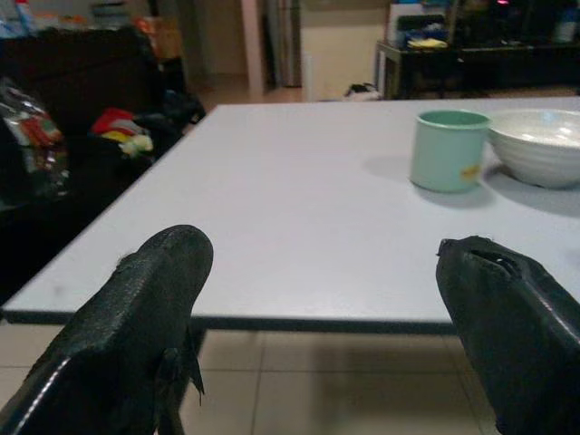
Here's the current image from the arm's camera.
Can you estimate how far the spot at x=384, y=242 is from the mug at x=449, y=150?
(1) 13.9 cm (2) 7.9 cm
1
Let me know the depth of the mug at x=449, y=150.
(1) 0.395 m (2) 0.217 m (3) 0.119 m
1
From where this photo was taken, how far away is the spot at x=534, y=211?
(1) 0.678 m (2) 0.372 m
2
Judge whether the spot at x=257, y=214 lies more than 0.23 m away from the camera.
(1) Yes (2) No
1
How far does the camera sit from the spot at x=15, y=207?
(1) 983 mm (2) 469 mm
1
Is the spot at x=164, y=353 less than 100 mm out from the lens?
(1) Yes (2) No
1
